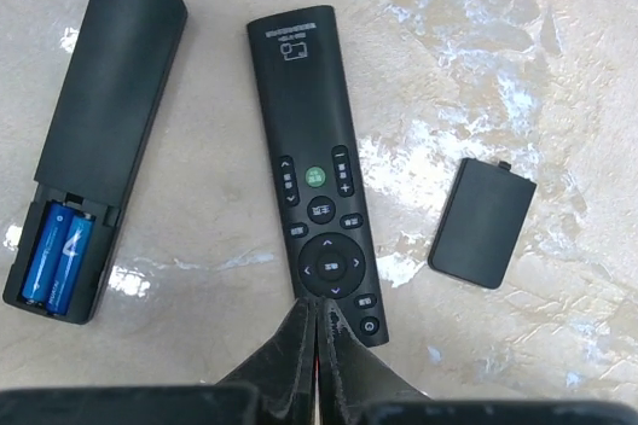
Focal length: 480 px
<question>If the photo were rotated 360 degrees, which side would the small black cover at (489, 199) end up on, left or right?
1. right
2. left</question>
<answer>1.</answer>
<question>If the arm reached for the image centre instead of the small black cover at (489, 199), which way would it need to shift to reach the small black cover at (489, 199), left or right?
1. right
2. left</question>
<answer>1.</answer>
